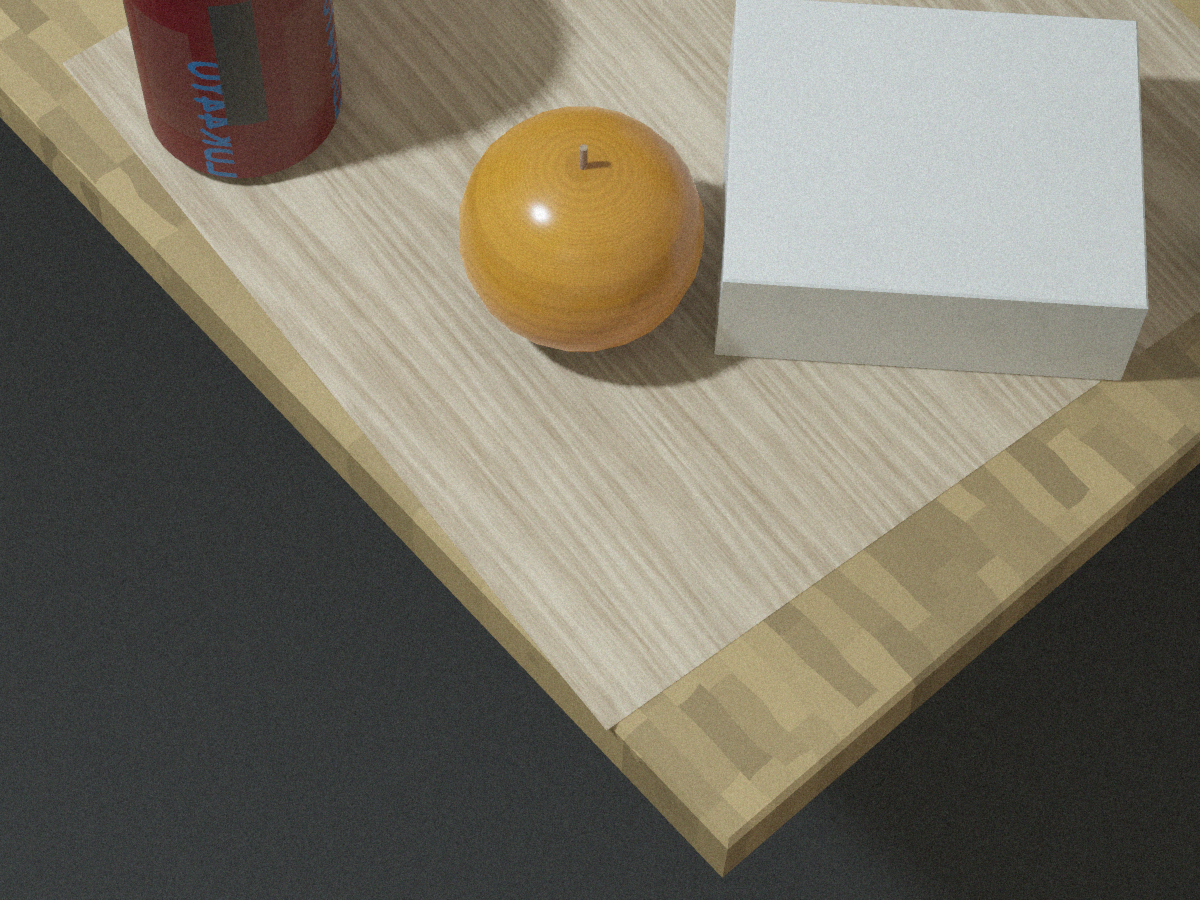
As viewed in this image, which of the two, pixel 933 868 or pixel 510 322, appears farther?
pixel 933 868

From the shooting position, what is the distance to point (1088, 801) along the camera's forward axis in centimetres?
152.0

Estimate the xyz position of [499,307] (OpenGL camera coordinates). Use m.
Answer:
(-0.031, 0.044, -0.848)

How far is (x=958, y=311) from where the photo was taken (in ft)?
2.788

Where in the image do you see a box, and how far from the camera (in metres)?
(932, 189), 0.859 metres

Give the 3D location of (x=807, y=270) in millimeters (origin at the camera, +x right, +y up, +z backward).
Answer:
(64, 56, -844)

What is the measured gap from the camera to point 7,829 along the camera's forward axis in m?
1.498

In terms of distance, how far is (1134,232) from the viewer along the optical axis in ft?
2.800

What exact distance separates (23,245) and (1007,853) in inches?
27.36

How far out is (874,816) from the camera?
1.513 metres

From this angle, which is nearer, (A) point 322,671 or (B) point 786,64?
(B) point 786,64

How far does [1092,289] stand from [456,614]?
30.36 inches

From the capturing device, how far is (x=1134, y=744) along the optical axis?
1536 mm

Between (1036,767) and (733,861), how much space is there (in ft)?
2.406

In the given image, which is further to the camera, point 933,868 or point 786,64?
point 933,868

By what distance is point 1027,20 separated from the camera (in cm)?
89.1

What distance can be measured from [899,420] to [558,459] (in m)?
0.110

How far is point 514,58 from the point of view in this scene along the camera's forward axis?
3.072 feet
